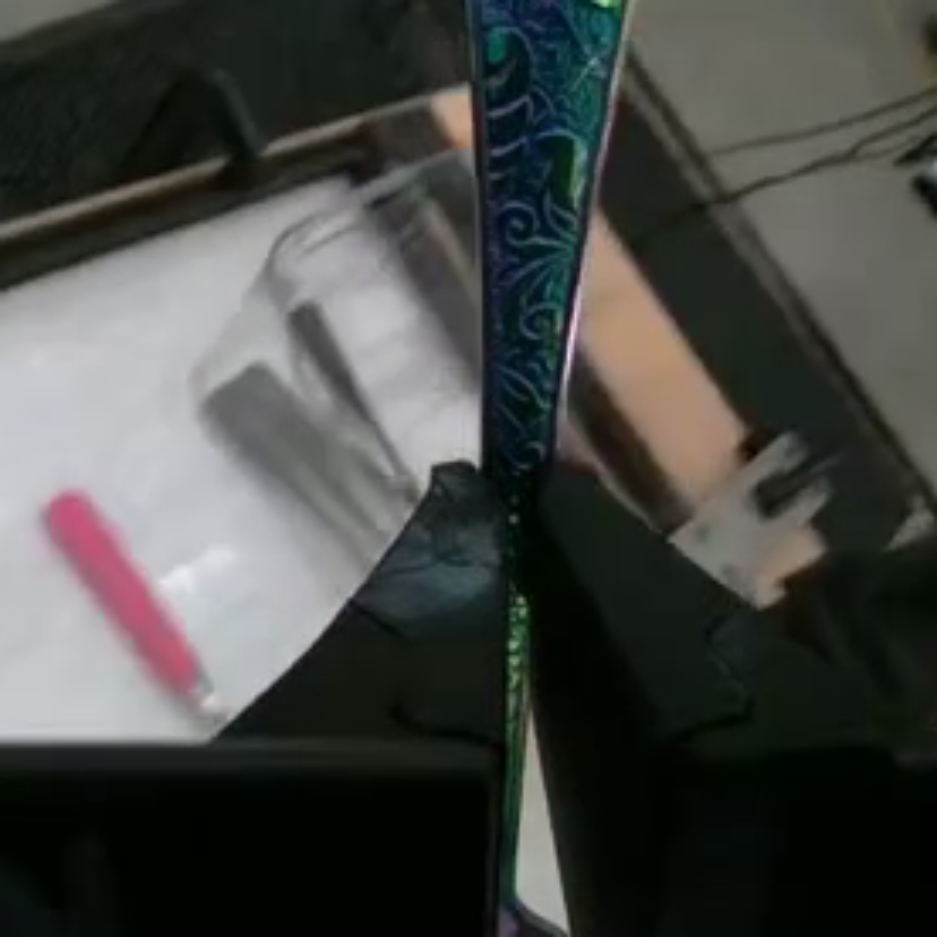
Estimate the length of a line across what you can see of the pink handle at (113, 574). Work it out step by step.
Physical span: about 10.3 cm
Endpoints: (56, 497), (201, 693)
Span in the image = sqrt((201 - 56)^2 + (693 - 497)^2) = 244 px
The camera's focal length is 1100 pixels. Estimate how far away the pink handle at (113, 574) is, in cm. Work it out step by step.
Distance = focal length * physical span / span in the image = 1100 * 10.3 / 244 = 46.4 cm
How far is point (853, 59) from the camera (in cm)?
306.9
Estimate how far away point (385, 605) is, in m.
0.074
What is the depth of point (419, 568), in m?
0.081
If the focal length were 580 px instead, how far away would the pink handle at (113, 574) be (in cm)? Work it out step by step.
Distance = focal length * physical span / span in the image = 580 * 10.3 / 244 = 24.5 cm
